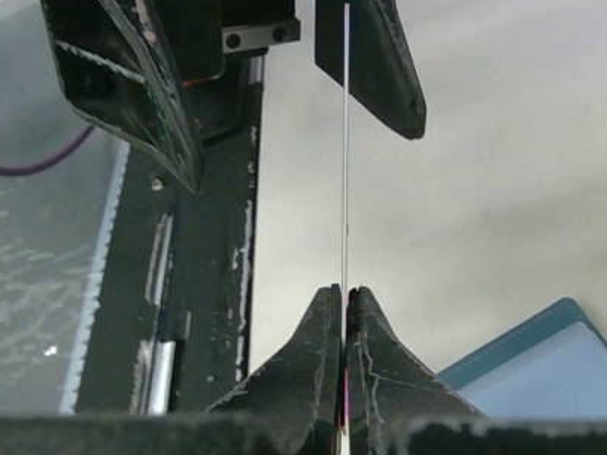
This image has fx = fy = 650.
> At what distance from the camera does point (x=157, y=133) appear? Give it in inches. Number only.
7.7
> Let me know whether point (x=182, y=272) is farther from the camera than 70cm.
No
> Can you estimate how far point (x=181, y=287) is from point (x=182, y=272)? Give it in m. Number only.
0.011
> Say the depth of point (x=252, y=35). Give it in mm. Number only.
262
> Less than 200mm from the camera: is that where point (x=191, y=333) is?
No
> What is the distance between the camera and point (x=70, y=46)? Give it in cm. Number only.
21.4
